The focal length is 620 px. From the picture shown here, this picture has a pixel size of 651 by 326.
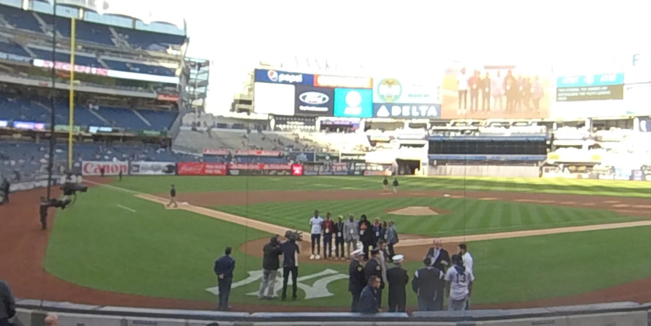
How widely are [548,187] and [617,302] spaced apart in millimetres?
37107

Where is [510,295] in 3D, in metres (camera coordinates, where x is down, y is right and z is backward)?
(3.00, 4.21, -13.76)

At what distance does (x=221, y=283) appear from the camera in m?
12.2

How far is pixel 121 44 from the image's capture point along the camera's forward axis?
6780 cm

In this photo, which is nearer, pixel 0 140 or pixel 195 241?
pixel 195 241

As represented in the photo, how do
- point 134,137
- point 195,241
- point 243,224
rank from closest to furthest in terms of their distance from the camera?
point 195,241 → point 243,224 → point 134,137

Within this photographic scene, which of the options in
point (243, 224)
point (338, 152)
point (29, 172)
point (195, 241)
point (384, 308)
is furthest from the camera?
point (338, 152)

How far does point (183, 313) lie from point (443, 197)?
95.0 ft

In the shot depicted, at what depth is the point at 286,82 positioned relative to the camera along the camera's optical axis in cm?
8142

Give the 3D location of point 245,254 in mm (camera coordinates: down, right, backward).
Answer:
(2674, -2244, -18957)

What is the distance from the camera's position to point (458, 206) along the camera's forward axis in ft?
107

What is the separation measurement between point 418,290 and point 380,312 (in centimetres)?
87

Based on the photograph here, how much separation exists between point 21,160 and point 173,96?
1034 inches

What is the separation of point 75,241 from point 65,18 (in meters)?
41.3

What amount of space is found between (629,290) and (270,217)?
55.5 ft

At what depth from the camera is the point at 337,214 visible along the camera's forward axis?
28.5 metres

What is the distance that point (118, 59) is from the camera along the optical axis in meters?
66.6

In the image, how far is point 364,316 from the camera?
10205 mm

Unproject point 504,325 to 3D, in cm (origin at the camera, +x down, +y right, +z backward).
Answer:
(267, 295, -1004)

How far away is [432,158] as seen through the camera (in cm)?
6680

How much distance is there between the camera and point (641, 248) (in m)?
19.1

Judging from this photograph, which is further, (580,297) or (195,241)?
(195,241)

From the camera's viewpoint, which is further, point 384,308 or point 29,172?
point 29,172
